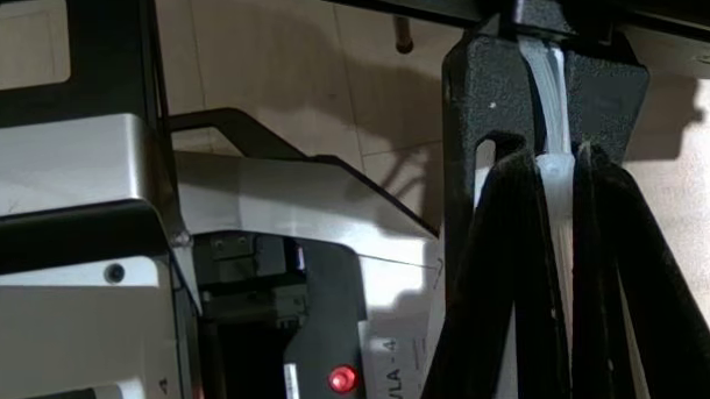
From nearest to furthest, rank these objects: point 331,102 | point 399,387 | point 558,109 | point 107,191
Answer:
1. point 558,109
2. point 107,191
3. point 399,387
4. point 331,102

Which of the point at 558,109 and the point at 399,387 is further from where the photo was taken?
the point at 399,387

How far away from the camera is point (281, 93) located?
1.12 metres

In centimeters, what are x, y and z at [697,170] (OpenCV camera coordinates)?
(11.5, -1.0, 23.4)

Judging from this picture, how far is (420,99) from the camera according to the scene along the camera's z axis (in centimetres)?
107.5

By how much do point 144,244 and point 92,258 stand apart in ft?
0.11

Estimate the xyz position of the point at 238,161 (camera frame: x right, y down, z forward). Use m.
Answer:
(-0.116, -0.041, 0.831)

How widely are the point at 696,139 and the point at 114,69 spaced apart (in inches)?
14.14

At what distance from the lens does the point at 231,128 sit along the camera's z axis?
2.807 ft

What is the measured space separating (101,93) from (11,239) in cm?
9.8

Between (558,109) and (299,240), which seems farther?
(299,240)

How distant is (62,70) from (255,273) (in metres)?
0.39

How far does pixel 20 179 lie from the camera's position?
0.47 meters

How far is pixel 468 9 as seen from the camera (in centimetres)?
15.5

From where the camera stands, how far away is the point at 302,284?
80.5 centimetres

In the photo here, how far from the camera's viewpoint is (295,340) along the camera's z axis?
786 millimetres

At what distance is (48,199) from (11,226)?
2.7 cm

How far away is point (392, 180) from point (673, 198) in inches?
32.70

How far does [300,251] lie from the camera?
0.80 metres

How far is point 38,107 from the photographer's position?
0.48 meters

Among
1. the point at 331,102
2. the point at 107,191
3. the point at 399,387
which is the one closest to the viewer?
the point at 107,191

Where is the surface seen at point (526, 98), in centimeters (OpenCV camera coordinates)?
(3.3, -1.9, 13.7)

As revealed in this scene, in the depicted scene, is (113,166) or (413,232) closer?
(113,166)
